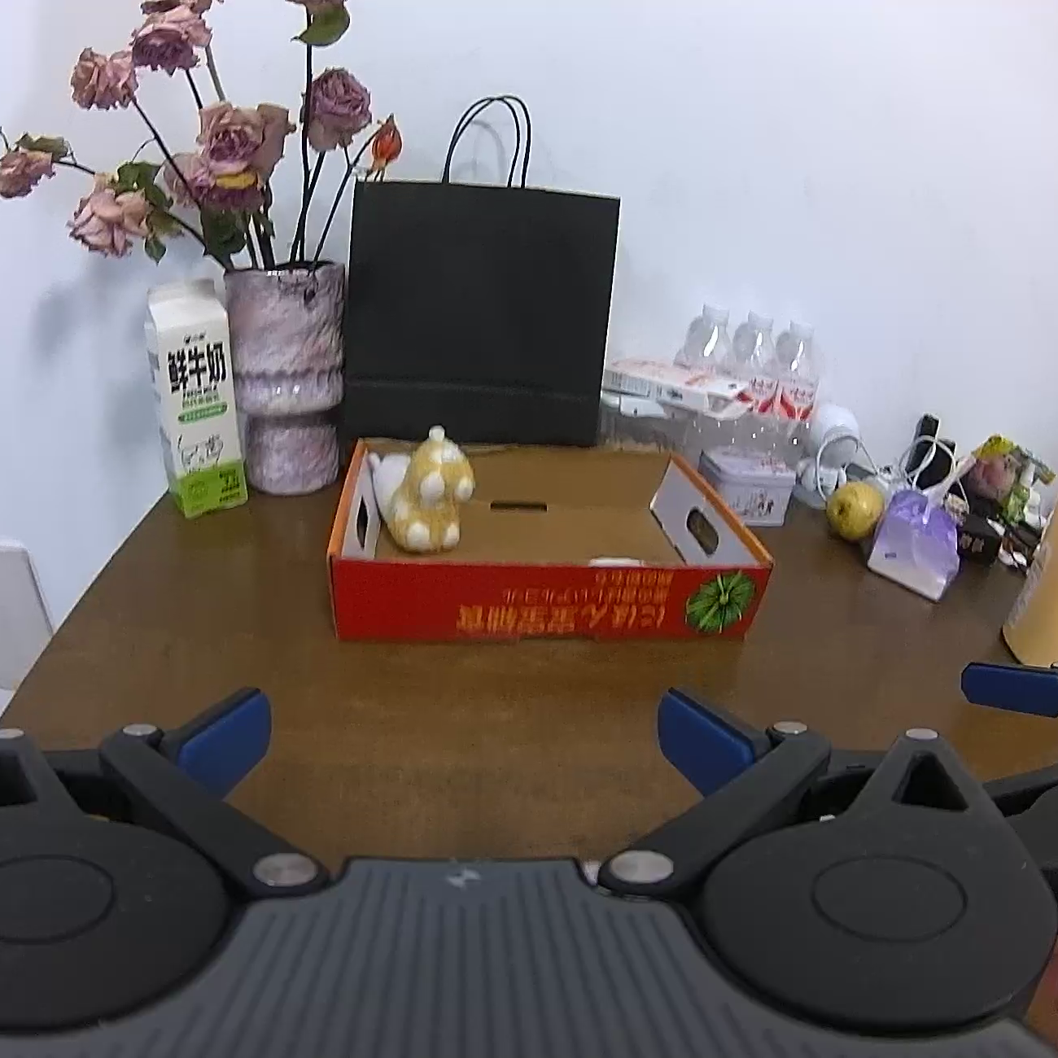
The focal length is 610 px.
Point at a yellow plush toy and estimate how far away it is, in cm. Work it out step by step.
Location: (420, 490)
Edges: (410, 456), (451, 548)
Size in pixels = √((451 − 410)² + (548 − 456)²) = 101 px
Real size ≈ 8.9 cm
Depth = focal length × real size / size in pixels = 610 × 8.9 / 101 = 53.8 cm
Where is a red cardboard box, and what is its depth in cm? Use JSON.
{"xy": [452, 596], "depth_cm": 41.2}
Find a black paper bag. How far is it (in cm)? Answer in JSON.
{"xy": [478, 295], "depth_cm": 54.1}
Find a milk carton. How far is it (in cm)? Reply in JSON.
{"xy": [190, 354], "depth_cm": 50.9}
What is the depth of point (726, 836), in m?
0.065
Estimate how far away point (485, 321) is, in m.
0.552
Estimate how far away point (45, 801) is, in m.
0.064
